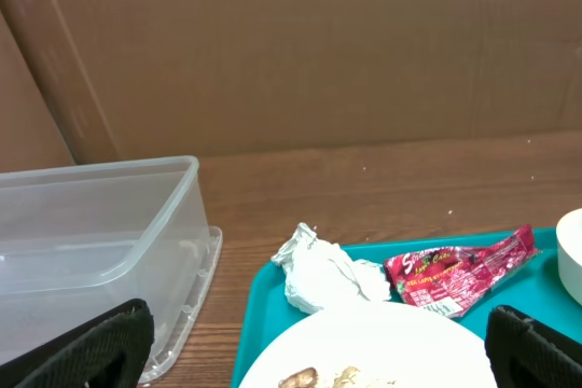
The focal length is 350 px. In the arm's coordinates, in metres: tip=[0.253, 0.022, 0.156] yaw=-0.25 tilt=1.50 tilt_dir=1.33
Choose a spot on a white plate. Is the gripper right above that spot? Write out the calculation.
White plate: at (390, 338)
Spot straight below the gripper: below the picture
Offset right in the picture ≈ 0.039 m
Offset up in the picture ≈ 0.104 m
Picture right, in the arm's axes = (cos(yaw), sin(yaw)) = (cos(-0.25), sin(-0.25)) = (0.969, -0.247)
Picture up, in the arm's axes = (-sin(yaw), cos(yaw)) = (0.247, 0.969)
Move = offset right × picture right + offset up × picture up = 0.039 × (0.969, -0.247) + 0.104 × (0.247, 0.969) = (0.063, 0.091) m
Target = tip + move = (0.253, 0.022) + (0.063, 0.091) = (0.316, 0.113) m
Length of the move = √(0.063² + 0.091²) = 0.111 m
Lined up (within 0.02 m)? 0.111 ≥ 0.02, so no
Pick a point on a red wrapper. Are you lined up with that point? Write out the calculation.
Red wrapper: at (443, 278)
Spot straight below the gripper: below the picture
Offset right in the picture ≈ 0.093 m
Offset up in the picture ≈ 0.161 m
Picture right, in the arm's axes = (cos(yaw), sin(yaw)) = (cos(-0.25), sin(-0.25)) = (0.969, -0.247)
Picture up, in the arm's axes = (-sin(yaw), cos(yaw)) = (0.247, 0.969)
Move = offset right × picture right + offset up × picture up = 0.093 × (0.969, -0.247) + 0.161 × (0.247, 0.969) = (0.130, 0.133) m
Target = tip + move = (0.253, 0.022) + (0.130, 0.133) = (0.383, 0.155) m
Length of the move = √(0.130² + 0.133²) = 0.186 m
Lined up (within 0.02 m)? 0.186 ≥ 0.02, so no
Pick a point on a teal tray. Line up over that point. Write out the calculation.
Teal tray: at (531, 291)
Spot straight below the gripper: below the picture
Offset right in the picture ≈ 0.168 m
Offset up in the picture ≈ 0.153 m
Picture right, in the arm's axes = (cos(yaw), sin(yaw)) = (cos(-0.25), sin(-0.25)) = (0.969, -0.247)
Picture up, in the arm's axes = (-sin(yaw), cos(yaw)) = (0.247, 0.969)
Move = offset right × picture right + offset up × picture up = 0.168 × (0.969, -0.247) + 0.153 × (0.247, 0.969) = (0.201, 0.107) m
Target = tip + move = (0.253, 0.022) + (0.201, 0.107) = (0.454, 0.129) m
Length of the move = √(0.201² + 0.107²) = 0.228 m
Lined up before moving (within 0.02 m)? 0.228 ≥ 0.02, so no
